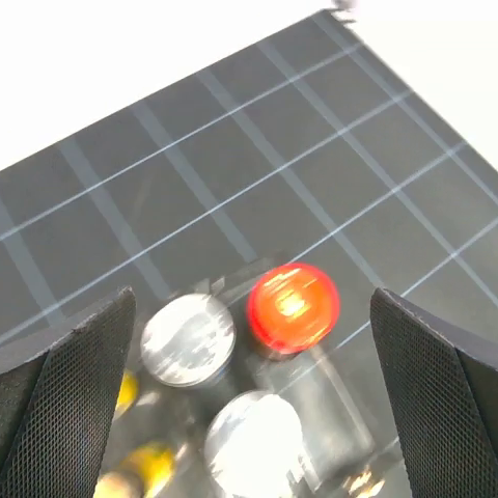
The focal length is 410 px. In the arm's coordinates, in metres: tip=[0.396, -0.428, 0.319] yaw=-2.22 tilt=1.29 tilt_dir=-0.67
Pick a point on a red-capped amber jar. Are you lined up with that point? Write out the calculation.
Red-capped amber jar: at (294, 300)
Where the gripper would land if lowered vertically: (238, 385)
Error right in the picture ≈ 0.040 m
Error up in the picture ≈ 0.049 m
Picture right, in the arm's axes = (cos(yaw), sin(yaw)) = (cos(-2.22), sin(-2.22)) = (-0.605, -0.797)
Picture up, in the arm's axes = (-sin(yaw), cos(yaw)) = (0.797, -0.605)
Move = error right × picture right + error up × picture up = 0.040 × (-0.605, -0.797) + 0.049 × (0.797, -0.605) = (0.015, -0.062) m
Target = tip + move = (0.396, -0.428) + (0.015, -0.062) = (0.411, -0.490) m
Distance to move = √(0.015² + (-0.062)²) = 0.064 m
Lined up (within 0.02 m)? 0.064 ≥ 0.02, so no
